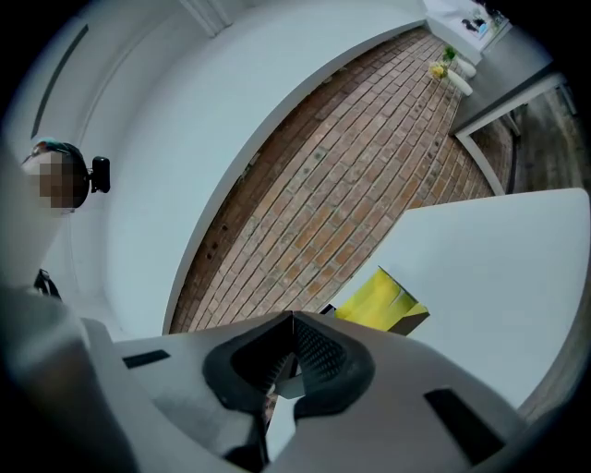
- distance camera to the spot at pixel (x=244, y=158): 51 cm.
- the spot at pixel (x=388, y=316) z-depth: 26 cm.
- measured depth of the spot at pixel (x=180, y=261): 57 cm.
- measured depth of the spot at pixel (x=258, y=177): 60 cm.
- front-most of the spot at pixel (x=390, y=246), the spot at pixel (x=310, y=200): The spot at pixel (x=390, y=246).
